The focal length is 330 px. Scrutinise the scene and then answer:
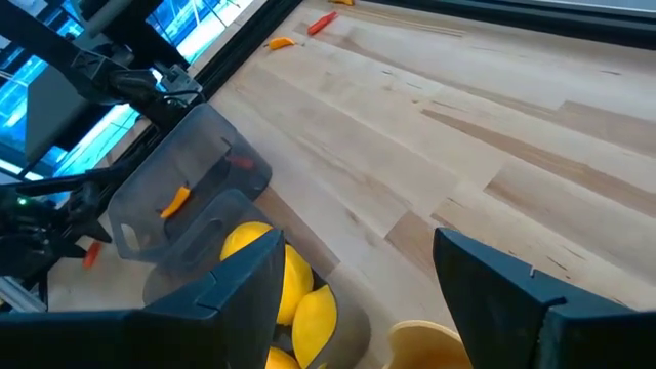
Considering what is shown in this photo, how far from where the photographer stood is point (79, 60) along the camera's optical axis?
498 mm

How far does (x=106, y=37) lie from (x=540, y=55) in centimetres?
89.1

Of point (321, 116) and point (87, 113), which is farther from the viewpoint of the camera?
point (87, 113)

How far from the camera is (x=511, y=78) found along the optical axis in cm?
33.9

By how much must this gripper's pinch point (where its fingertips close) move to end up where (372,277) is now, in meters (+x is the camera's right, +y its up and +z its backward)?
(0.025, -0.066, -0.199)

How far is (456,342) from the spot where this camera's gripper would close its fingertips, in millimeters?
117

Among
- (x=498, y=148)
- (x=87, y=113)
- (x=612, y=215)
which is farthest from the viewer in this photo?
(x=87, y=113)

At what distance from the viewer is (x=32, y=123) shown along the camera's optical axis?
0.879 m

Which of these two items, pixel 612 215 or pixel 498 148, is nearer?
pixel 612 215

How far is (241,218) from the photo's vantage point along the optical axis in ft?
1.176

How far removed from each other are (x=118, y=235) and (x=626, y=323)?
1.541 ft

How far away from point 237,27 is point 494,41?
0.555m

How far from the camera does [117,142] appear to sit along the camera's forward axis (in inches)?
28.73

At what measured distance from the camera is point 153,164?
1.520ft

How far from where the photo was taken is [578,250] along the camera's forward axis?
0.243 metres

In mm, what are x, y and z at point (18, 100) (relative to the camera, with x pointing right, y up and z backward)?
(-2229, 597, -2331)

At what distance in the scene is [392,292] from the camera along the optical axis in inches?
11.52

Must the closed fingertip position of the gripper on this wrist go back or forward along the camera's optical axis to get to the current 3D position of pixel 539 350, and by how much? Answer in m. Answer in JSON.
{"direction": "back", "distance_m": 0.049}

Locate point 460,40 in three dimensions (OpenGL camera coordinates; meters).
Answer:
(0.152, 0.175, -0.399)

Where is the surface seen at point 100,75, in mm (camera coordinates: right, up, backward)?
(-359, 169, -506)

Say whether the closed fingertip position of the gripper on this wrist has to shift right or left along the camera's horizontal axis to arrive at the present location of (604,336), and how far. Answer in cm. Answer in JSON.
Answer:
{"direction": "right", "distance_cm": 2.8}

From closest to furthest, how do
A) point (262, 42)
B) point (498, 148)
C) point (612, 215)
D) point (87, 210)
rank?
point (612, 215) < point (498, 148) < point (87, 210) < point (262, 42)

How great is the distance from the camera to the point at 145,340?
0.039 meters

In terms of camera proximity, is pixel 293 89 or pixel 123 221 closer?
pixel 123 221

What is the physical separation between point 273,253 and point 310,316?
19.4 centimetres

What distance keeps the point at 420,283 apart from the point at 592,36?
0.287 meters

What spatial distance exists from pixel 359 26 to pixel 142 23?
0.576 meters
